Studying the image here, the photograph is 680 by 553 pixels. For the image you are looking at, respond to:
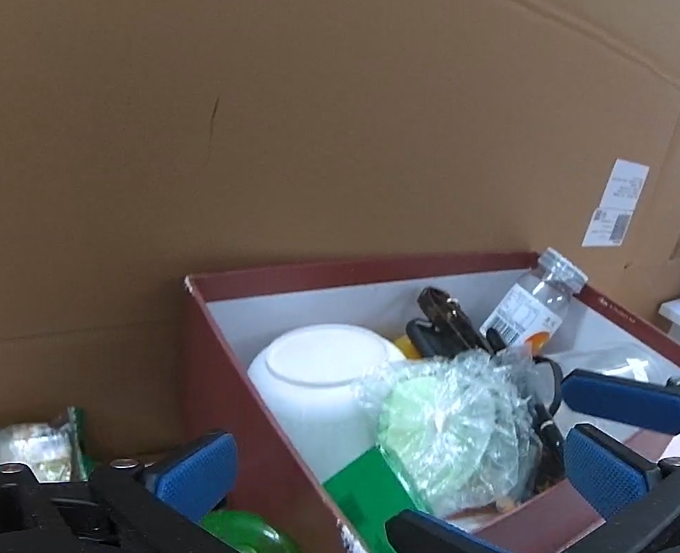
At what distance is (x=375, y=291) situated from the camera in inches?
14.05

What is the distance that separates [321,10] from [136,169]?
0.126 m

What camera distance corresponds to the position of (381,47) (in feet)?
0.918

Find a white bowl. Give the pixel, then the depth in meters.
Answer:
[323,372], 0.257 meters

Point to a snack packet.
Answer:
[41,448]

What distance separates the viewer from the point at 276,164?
0.940ft

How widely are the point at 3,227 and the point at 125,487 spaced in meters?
0.200

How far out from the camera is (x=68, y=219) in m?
0.241

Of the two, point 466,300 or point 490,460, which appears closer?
point 490,460

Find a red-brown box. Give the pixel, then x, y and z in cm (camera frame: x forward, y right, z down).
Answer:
(243, 392), at (20.5, -3.9, 4.6)

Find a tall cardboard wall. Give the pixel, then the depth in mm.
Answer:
[278, 79], 262 mm

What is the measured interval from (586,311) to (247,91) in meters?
0.304

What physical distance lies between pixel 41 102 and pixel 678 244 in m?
0.763

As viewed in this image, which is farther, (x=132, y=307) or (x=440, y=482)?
(x=132, y=307)

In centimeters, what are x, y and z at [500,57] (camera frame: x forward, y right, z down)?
(32.2, 10.5, -15.0)

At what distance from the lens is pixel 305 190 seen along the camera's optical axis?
30.3 centimetres

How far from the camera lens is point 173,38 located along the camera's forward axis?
0.226m

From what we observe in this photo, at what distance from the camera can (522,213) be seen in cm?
41.1

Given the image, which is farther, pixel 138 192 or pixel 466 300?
pixel 466 300

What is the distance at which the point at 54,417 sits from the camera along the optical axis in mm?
281

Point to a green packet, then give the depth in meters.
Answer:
(365, 490), 0.203 meters

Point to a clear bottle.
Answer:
(536, 302)

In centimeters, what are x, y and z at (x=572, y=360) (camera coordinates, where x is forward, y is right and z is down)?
(32.4, 15.6, 5.6)
